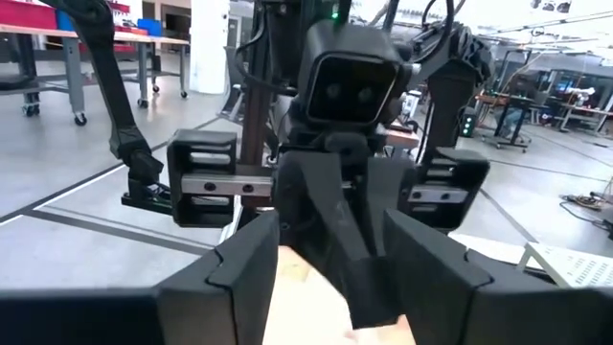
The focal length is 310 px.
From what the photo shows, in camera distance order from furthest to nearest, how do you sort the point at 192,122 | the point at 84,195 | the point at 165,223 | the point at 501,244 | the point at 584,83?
the point at 584,83
the point at 192,122
the point at 84,195
the point at 165,223
the point at 501,244

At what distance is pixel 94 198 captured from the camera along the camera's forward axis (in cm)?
217.8

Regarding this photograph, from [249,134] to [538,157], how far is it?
5.978 m

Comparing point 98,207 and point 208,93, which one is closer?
point 98,207

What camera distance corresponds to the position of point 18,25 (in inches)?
106.28

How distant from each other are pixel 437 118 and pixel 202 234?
5.878 ft

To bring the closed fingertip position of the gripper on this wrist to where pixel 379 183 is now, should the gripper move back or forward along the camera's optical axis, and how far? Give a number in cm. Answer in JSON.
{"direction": "forward", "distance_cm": 4.8}

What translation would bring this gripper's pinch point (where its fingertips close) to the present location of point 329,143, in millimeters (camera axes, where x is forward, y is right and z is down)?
(61, 2, -33)

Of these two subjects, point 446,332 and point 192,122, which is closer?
point 446,332

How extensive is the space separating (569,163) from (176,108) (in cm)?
622.8

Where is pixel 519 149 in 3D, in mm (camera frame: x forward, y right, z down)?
(5225, 3621, -345)

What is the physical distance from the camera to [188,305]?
0.130ft

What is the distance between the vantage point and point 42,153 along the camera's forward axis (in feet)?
8.808

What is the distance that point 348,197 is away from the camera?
0.587 ft

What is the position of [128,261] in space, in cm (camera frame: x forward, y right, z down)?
(165.4, -94.3, 48.5)

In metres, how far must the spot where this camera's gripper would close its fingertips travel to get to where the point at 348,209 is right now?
0.035

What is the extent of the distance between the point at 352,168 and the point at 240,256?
11.9cm

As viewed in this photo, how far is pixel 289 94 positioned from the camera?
9.98 inches

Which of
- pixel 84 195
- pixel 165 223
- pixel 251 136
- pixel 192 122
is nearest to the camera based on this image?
pixel 251 136

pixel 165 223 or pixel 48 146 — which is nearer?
pixel 165 223

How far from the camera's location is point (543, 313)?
4.5 cm

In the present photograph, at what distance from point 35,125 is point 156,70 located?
7.144 feet

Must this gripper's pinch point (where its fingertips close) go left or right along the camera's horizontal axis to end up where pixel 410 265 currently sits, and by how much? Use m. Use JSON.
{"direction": "right", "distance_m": 0.018}

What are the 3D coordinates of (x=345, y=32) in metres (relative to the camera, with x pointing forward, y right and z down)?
(0.164, 0.021, -0.073)

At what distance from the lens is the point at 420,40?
371 mm

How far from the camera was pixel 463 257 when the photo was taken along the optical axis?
0.072 meters

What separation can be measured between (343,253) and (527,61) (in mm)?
5767
